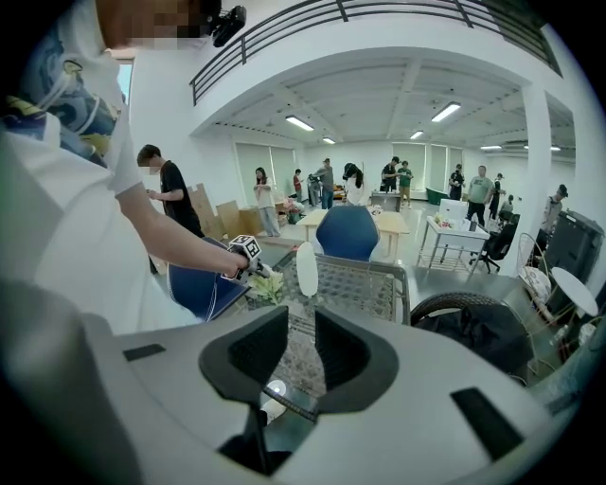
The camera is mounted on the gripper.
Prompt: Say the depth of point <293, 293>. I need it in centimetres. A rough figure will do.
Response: 56 centimetres

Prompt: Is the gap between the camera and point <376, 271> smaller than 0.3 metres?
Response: no

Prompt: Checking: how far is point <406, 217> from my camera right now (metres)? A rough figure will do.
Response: 3.43 metres

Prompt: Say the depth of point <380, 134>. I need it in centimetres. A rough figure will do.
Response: 441 centimetres

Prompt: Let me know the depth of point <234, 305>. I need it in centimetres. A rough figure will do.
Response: 51 centimetres

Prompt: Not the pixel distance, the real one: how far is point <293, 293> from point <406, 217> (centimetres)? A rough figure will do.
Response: 417 centimetres

